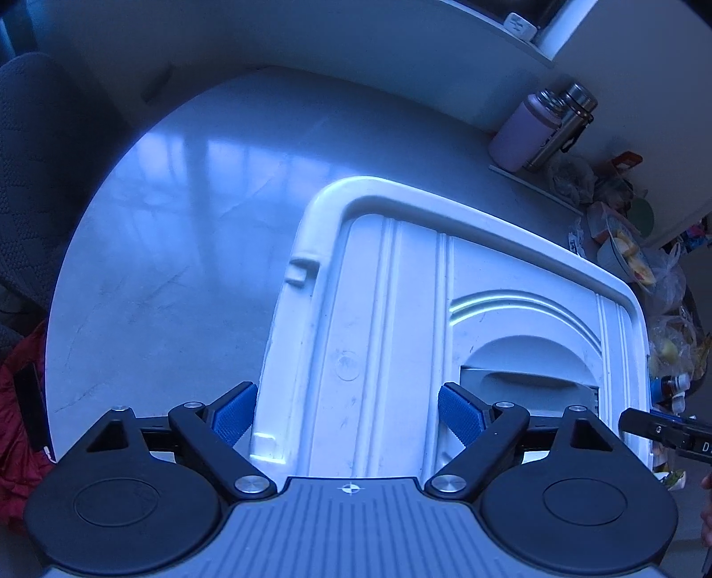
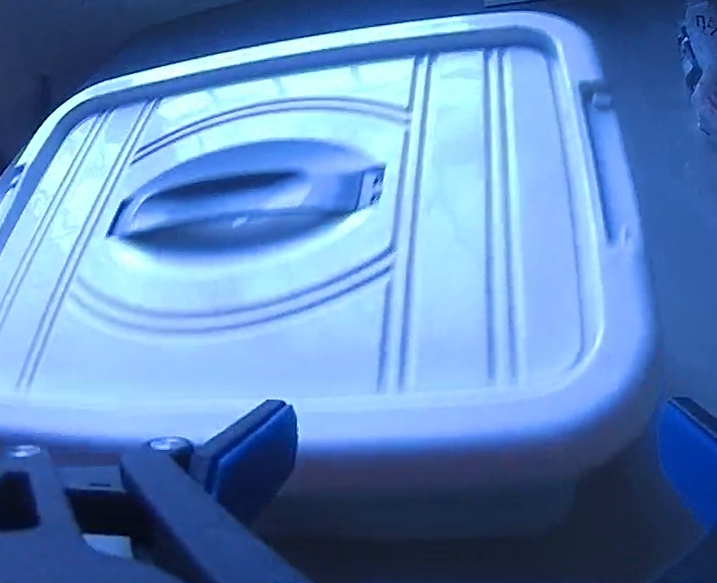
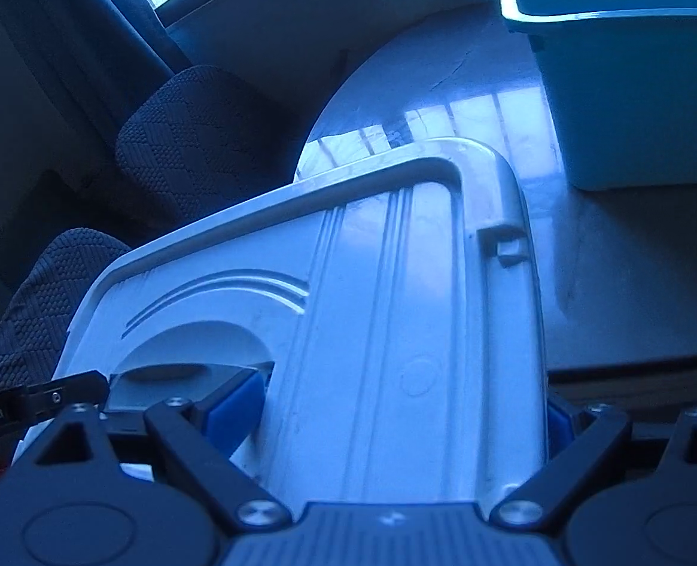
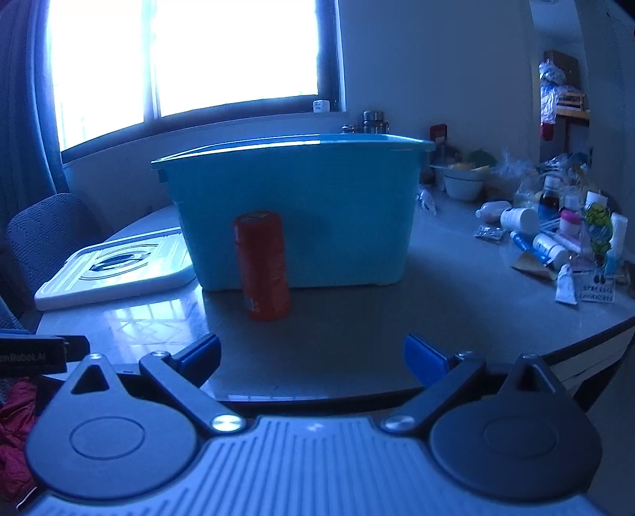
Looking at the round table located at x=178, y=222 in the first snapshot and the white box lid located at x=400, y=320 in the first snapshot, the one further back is the round table.
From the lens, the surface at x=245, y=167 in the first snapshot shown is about 395 millimeters away.
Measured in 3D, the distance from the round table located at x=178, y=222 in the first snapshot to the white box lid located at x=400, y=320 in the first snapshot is 305 millimeters.
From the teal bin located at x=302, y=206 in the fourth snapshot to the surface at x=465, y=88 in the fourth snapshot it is 934 millimeters.
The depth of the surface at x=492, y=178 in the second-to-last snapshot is 136 millimeters.
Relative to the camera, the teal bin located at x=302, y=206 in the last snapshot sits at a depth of 296 millimeters.
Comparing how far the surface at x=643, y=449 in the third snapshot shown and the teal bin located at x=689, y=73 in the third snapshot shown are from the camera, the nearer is the surface at x=643, y=449 in the third snapshot shown.
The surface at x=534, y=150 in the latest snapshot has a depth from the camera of 901 millimeters.
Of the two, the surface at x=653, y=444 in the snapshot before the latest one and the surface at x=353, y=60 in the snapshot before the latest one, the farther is the surface at x=353, y=60 in the snapshot before the latest one.
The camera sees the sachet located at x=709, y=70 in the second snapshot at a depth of 464 millimeters.
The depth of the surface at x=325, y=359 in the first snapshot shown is 135 millimeters.
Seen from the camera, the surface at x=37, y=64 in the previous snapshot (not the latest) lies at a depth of 853 millimeters.
